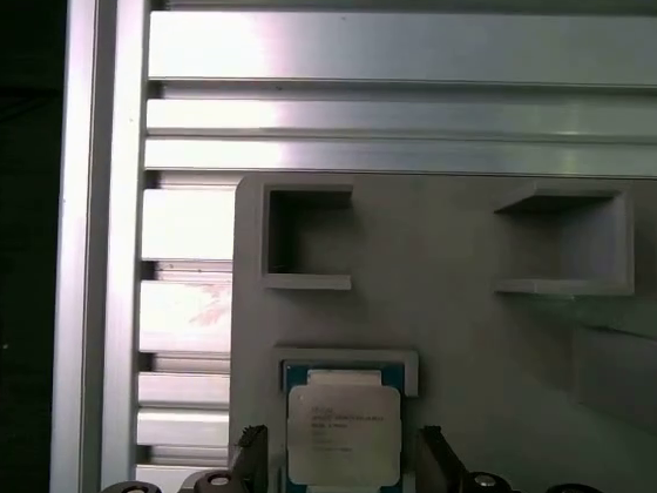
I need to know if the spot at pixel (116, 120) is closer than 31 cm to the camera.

Yep.

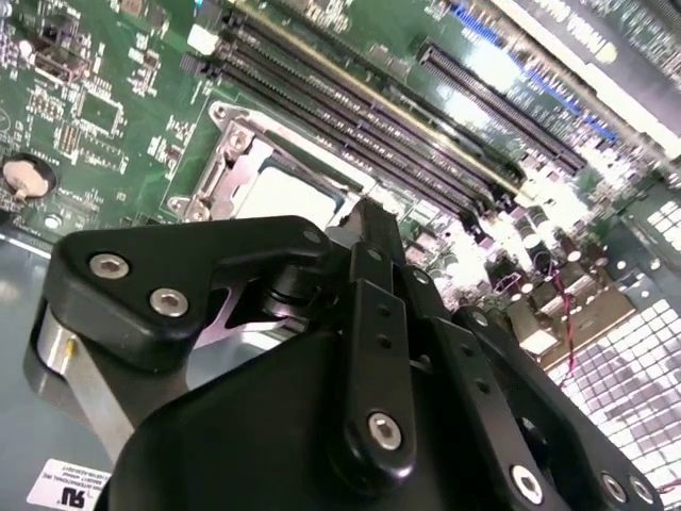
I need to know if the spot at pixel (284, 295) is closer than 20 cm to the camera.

Yep.

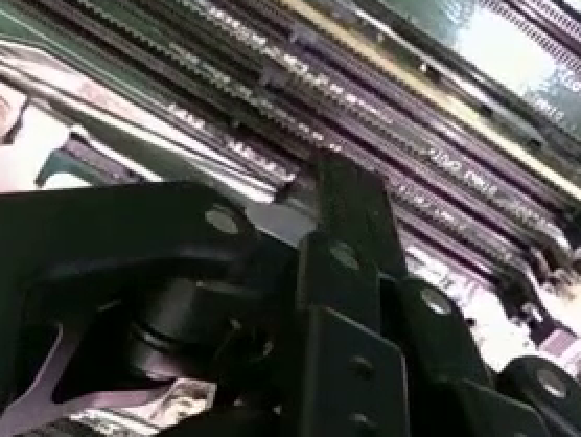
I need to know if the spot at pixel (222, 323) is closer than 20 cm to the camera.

Yep.

